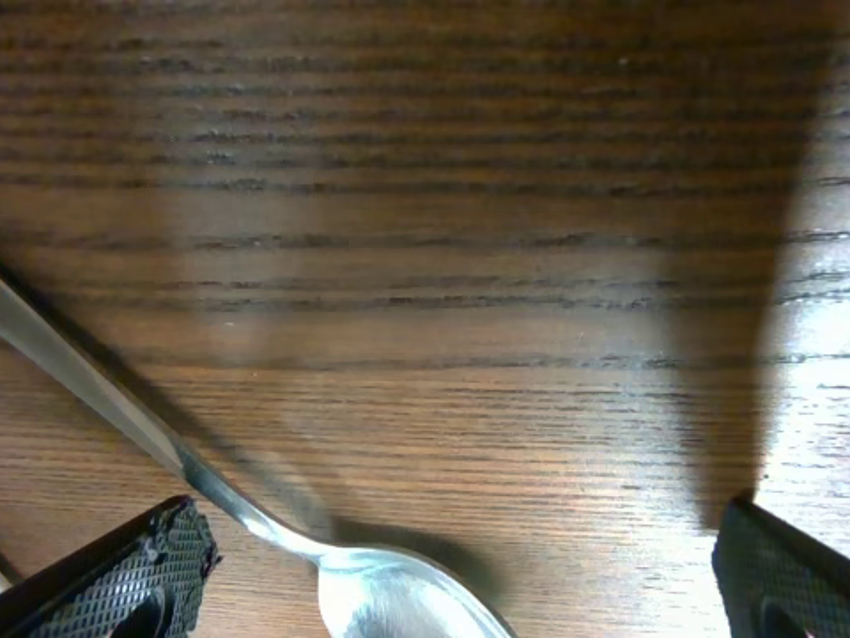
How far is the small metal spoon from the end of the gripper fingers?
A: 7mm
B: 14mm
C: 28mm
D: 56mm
C: 28mm
